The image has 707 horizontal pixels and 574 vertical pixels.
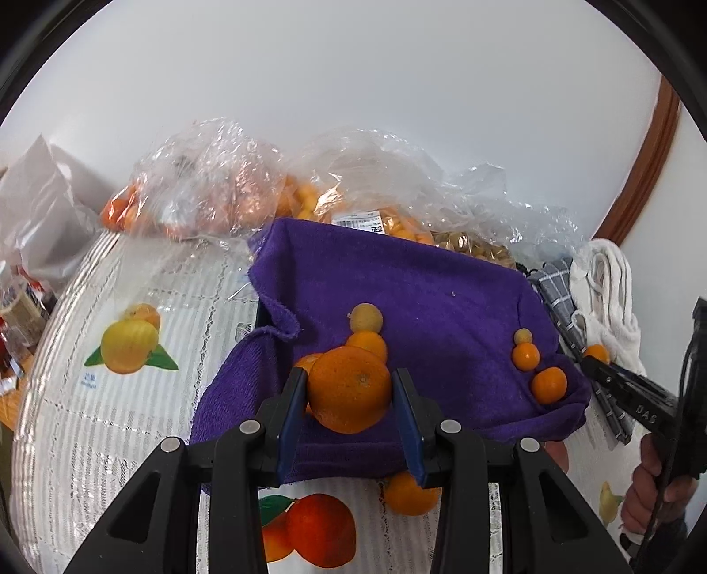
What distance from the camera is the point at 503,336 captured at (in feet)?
0.900

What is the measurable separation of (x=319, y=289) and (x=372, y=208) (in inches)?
5.02

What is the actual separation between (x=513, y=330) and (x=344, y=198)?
25.4 cm

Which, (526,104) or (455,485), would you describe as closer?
(455,485)

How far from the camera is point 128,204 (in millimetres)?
212

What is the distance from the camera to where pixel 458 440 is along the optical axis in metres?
0.067

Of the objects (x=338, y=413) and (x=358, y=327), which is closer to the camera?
(x=338, y=413)

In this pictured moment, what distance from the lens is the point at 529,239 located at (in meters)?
0.303

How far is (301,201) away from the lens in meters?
0.285

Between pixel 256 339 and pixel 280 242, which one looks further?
pixel 280 242

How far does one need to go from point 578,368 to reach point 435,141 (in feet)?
1.293

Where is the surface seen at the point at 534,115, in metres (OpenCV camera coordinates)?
(0.295, -0.306, 0.274)

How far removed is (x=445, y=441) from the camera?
0.069 metres

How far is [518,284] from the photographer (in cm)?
31.7

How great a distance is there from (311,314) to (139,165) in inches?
10.03

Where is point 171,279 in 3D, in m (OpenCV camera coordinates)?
(-0.161, -0.025, 0.207)

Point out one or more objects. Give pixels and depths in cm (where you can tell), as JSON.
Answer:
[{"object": "fruit-print tablecloth", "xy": [111, 353]}, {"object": "purple towel", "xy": [420, 287], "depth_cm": 28.6}, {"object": "loose orange", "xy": [411, 492], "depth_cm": 13.0}, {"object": "longan", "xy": [366, 318], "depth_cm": 20.8}]

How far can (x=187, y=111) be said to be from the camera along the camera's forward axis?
0.242 m
